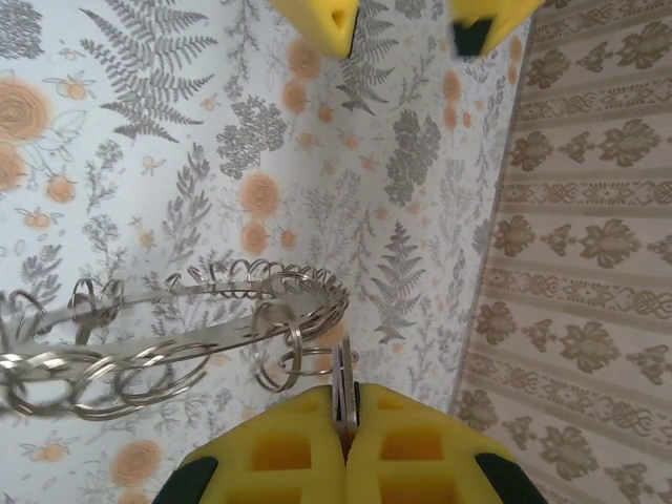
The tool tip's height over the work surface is 295 mm.
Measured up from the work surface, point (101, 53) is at 0 mm.
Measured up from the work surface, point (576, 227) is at 113 mm.
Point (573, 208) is 104 mm above the work surface.
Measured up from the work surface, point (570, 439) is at 160 mm.
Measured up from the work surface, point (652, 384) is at 232 mm.
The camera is 364 mm above the work surface.
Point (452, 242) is 0 mm above the work surface.
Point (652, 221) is 202 mm above the work surface.
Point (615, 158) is 147 mm above the work surface.
